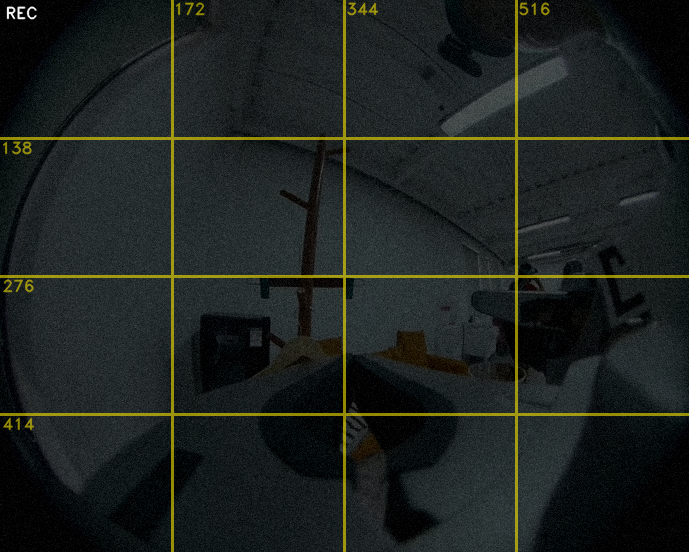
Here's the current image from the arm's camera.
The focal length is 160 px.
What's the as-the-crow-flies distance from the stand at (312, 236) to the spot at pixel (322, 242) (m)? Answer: 1.14 meters
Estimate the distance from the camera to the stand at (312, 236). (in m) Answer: 0.41 meters
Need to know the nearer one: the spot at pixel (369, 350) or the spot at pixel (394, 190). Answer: the spot at pixel (369, 350)
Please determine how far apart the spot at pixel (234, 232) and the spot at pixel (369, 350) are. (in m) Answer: 1.68 meters
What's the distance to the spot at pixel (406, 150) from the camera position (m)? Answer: 1.64 meters
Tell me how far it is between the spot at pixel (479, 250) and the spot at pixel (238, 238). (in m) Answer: 5.24 meters
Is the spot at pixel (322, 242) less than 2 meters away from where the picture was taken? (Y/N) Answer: Y
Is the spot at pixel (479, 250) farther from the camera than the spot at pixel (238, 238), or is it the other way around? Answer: the spot at pixel (479, 250)
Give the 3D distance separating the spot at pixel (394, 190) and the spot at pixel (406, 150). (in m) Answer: 0.62 meters
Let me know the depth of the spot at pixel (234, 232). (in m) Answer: 1.16 meters
